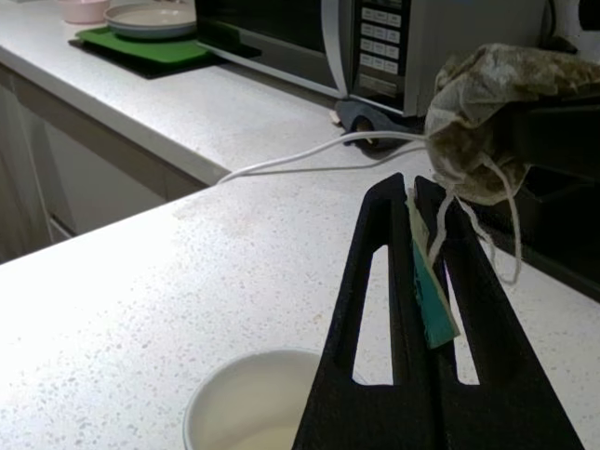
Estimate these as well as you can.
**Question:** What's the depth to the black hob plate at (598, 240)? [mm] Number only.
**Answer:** 581

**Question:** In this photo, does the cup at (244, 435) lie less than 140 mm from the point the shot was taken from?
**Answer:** No

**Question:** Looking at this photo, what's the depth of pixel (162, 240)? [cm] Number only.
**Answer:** 60.7

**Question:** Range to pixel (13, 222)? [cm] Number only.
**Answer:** 171.6

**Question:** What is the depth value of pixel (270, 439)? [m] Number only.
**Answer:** 0.343

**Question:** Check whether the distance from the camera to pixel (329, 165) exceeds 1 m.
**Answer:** No

